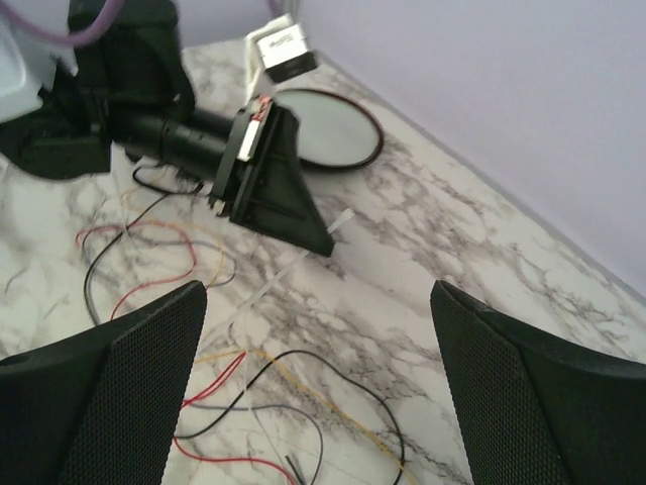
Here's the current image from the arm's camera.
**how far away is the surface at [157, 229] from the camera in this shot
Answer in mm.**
About 453mm.

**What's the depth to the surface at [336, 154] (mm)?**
About 566mm.

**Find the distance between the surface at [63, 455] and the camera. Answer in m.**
About 0.07m.

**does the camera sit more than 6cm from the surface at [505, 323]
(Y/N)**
Y.

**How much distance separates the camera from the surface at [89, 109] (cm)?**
About 28cm.

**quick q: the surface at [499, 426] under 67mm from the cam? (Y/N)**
N.

